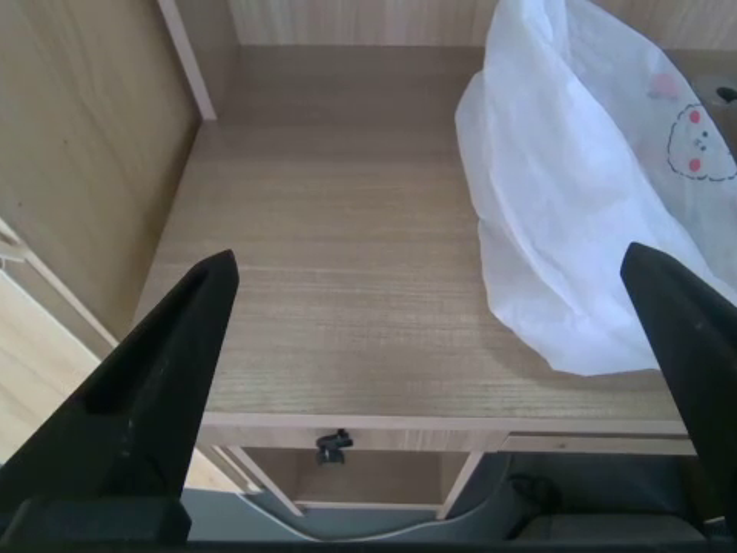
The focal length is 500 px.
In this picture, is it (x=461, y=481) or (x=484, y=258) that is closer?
(x=484, y=258)

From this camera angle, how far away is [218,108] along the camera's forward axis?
563 mm

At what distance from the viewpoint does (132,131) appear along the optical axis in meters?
0.46

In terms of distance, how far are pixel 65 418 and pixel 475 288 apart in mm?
376

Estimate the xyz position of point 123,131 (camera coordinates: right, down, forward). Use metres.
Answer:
(-0.213, -0.126, 0.450)

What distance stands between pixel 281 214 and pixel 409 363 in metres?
0.19

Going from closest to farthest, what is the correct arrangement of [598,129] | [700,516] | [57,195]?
[598,129], [57,195], [700,516]

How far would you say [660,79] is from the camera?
0.46 meters

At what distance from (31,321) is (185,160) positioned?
0.23 metres

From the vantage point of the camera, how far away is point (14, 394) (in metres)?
0.58

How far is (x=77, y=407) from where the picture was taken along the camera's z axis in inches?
3.22

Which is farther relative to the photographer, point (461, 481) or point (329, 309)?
point (461, 481)

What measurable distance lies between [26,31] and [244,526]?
91.0cm

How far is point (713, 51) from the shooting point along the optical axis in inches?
24.58

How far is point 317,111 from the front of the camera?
0.57m

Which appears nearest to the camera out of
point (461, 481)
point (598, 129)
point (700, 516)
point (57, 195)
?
point (598, 129)

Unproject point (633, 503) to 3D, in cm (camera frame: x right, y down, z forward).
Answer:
(52.5, 44.9, 98.0)

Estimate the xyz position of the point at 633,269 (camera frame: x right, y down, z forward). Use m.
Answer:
(0.063, -0.001, 0.119)

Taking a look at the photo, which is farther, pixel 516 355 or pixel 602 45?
pixel 602 45

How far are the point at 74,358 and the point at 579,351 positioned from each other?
1.404 ft

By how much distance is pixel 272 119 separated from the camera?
56.1 cm

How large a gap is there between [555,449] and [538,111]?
0.32 meters

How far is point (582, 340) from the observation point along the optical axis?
350 mm
